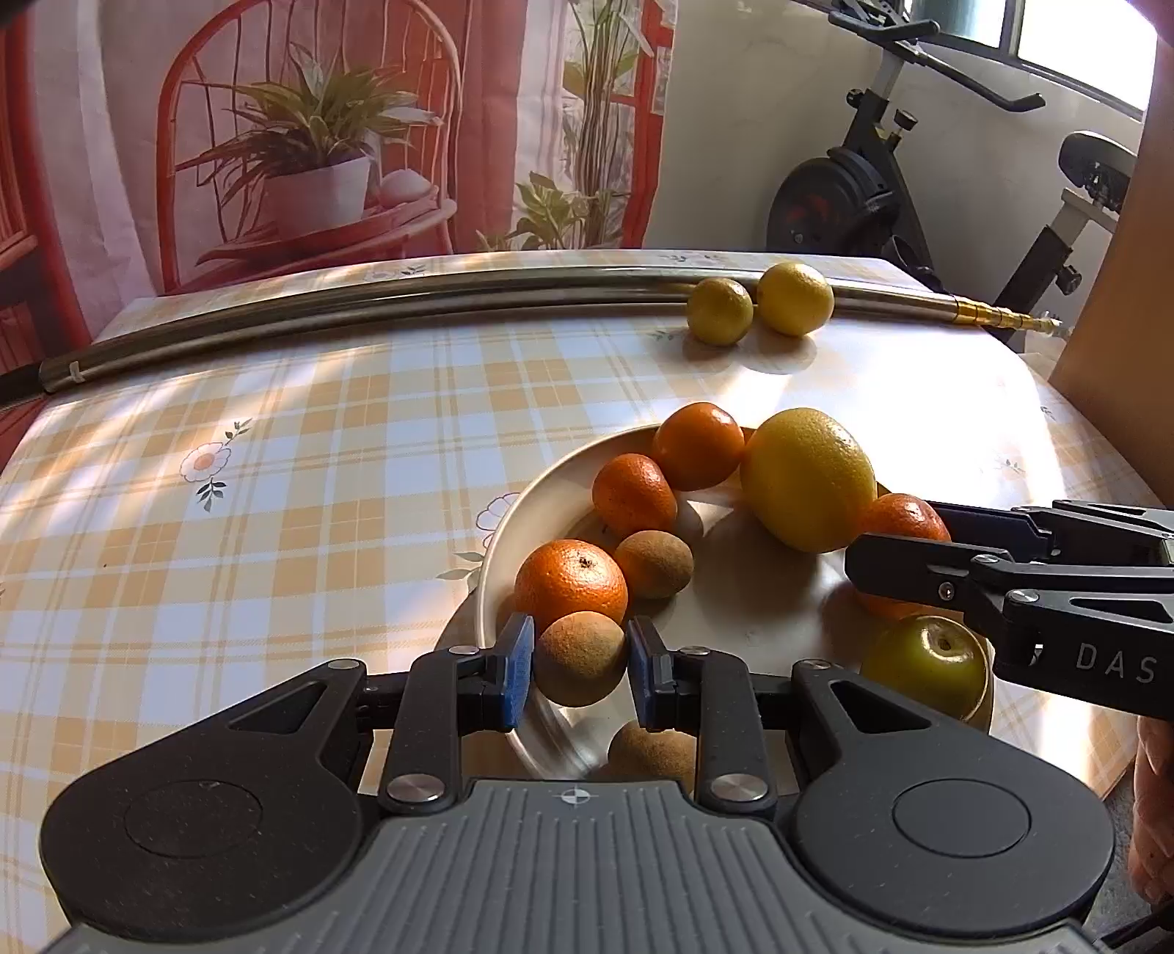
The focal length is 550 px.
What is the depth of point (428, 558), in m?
0.214
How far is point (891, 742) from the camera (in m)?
0.063
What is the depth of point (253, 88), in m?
0.385
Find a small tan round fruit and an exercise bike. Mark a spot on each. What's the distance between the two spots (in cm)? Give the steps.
Small tan round fruit: at (580, 654), depth: about 13.2 cm
Exercise bike: at (841, 203), depth: about 105.8 cm
Offset across the image: about 96.8 cm
Depth offset = 105.8 - 13.2 = 92.6 cm
Total distance = sqrt(offset across the image^2 + depth offset^2) = sqrt(96.8^2 + 92.6^2) = 134.0 cm
